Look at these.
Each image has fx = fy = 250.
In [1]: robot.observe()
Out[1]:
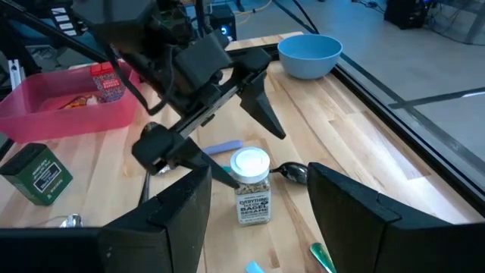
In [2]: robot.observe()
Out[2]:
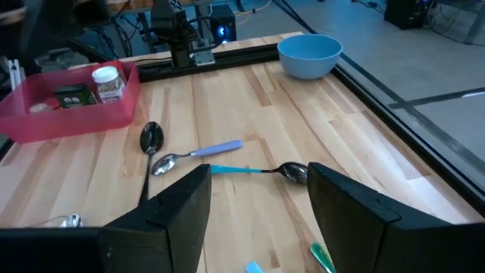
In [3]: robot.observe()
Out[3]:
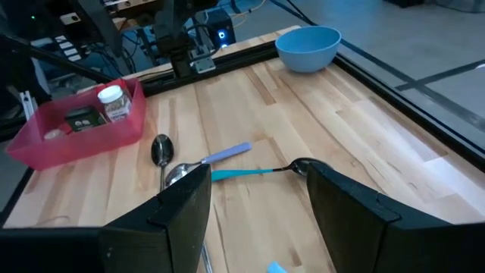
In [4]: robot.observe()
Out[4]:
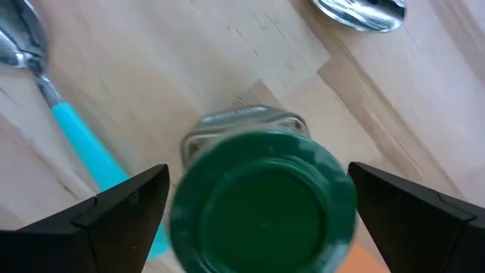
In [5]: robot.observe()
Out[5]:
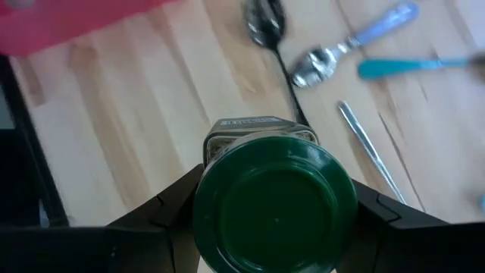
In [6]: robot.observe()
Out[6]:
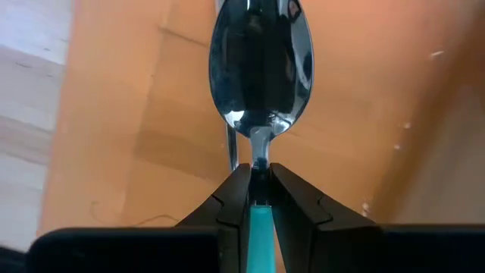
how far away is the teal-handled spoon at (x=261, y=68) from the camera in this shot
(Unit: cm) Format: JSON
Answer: {"answer_cm": 9.1}
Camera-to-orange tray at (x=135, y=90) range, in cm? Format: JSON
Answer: {"answer_cm": 15.7}
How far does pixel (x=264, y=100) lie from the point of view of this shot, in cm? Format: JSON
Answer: {"answer_cm": 9.4}
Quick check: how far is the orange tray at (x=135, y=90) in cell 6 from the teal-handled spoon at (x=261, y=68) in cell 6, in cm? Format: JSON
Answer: {"answer_cm": 10.0}
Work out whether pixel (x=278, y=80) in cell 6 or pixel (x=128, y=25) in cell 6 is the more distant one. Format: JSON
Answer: {"answer": "pixel (x=128, y=25) in cell 6"}
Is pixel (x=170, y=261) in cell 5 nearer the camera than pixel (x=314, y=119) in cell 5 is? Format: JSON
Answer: {"answer": true}
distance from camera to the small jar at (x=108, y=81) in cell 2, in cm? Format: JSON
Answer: {"answer_cm": 46.9}
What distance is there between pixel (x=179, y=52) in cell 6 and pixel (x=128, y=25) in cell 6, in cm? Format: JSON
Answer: {"answer_cm": 3.4}
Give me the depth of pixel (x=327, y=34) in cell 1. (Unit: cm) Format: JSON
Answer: {"answer_cm": 306.7}
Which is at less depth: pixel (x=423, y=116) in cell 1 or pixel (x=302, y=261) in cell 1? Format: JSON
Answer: {"answer": "pixel (x=302, y=261) in cell 1"}
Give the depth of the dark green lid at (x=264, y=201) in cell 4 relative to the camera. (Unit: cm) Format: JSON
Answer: {"answer_cm": 5.9}
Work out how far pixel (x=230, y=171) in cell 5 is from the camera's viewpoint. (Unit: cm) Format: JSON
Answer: {"answer_cm": 6.8}
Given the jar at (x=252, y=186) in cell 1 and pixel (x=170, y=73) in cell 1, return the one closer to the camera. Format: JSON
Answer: {"answer": "pixel (x=170, y=73) in cell 1"}
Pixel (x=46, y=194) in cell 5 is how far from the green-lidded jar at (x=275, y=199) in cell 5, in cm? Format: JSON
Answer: {"answer_cm": 30.8}
